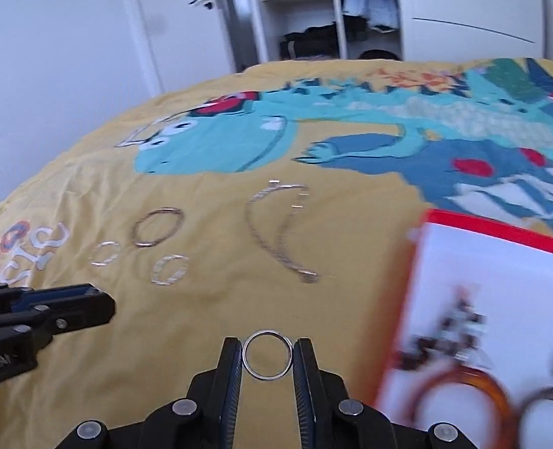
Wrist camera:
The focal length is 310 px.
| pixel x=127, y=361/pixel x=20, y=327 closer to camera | Pixel x=20, y=327 |
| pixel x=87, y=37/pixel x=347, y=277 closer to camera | Pixel x=347, y=277 |
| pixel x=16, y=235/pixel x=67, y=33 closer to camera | Pixel x=16, y=235 |
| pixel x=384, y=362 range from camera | 18.8 cm |
